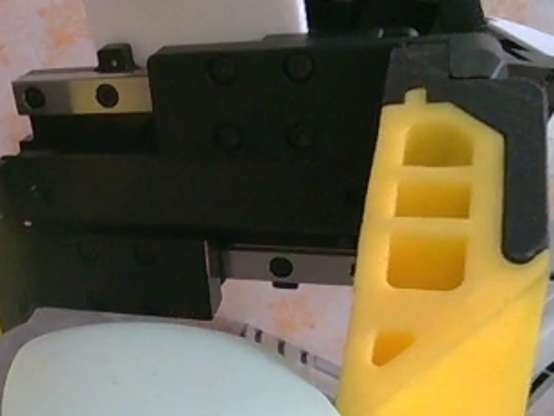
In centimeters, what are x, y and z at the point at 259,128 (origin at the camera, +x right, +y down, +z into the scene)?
(-0.4, -1.7, 15.6)

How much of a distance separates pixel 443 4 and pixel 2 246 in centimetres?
14.4

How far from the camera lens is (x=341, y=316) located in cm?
81.6

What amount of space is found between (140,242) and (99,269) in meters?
0.015

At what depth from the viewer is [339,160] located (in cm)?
15.7

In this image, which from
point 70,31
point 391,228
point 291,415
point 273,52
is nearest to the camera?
point 291,415

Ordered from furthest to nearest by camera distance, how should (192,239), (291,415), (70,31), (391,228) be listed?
(70,31)
(192,239)
(391,228)
(291,415)

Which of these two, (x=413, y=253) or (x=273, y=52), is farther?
(x=273, y=52)

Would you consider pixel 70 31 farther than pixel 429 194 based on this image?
Yes

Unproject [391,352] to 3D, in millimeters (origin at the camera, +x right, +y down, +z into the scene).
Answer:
(15, 19, 97)

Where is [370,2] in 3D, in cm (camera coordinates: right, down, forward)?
(2.5, -5.8, 21.4)

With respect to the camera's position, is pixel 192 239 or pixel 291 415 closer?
pixel 291 415

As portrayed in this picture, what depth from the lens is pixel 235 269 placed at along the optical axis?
18.2 centimetres

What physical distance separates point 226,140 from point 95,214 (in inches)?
1.64

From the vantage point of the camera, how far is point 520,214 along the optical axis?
0.349ft

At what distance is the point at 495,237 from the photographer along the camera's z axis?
0.105 meters

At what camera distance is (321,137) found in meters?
0.155

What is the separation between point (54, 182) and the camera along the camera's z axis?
174 millimetres

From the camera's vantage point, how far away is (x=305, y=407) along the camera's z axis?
0.079 meters

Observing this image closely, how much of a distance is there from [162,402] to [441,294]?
0.142 ft

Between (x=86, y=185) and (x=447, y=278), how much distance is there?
0.321ft

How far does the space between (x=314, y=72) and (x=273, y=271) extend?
5.4 cm

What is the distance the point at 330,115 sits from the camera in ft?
0.501
